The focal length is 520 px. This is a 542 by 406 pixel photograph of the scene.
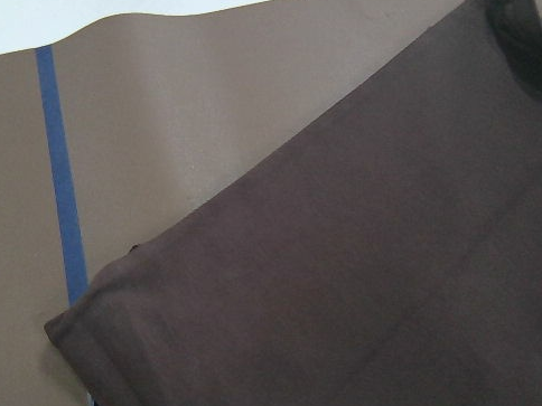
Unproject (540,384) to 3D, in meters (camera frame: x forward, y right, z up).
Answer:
(0.228, 0.118, -0.080)

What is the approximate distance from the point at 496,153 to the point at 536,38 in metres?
0.09

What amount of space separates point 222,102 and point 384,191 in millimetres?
106

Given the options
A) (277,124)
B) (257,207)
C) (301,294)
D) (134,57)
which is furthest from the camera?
(134,57)

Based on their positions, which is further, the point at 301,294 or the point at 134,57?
the point at 134,57

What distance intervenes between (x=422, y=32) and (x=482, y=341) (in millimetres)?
198

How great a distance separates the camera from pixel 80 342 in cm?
23.1

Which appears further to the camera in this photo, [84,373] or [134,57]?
[134,57]

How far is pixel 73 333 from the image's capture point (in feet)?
0.76

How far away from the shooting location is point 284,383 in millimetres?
225

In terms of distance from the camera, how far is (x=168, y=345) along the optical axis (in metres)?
0.23

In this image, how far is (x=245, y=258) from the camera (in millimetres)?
255

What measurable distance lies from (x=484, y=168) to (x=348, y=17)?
5.22 inches

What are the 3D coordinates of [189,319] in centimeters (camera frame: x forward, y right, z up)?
(23.8, -3.8, -5.4)

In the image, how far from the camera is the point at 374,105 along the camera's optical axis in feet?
1.00

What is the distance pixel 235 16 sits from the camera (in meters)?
0.34

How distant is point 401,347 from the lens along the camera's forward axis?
0.23 m

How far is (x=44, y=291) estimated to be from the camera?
24.3cm

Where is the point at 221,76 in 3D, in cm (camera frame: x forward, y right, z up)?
(31.4, -3.0, 7.5)

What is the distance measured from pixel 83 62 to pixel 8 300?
0.499 feet

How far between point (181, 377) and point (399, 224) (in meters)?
0.13

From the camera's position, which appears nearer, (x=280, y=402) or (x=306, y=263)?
(x=280, y=402)

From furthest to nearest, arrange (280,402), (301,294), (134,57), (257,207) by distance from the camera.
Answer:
1. (134,57)
2. (257,207)
3. (301,294)
4. (280,402)
